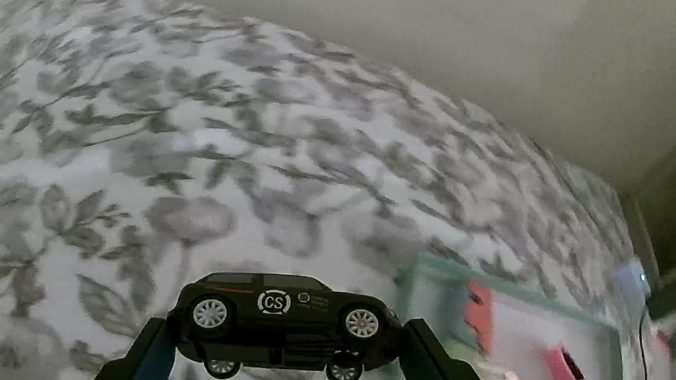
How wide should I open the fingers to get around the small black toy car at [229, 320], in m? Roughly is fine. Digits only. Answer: 0.03
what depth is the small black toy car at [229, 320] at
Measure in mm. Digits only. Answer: 104
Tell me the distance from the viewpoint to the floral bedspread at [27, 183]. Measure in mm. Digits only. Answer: 257
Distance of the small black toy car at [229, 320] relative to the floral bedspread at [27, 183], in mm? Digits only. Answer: 258
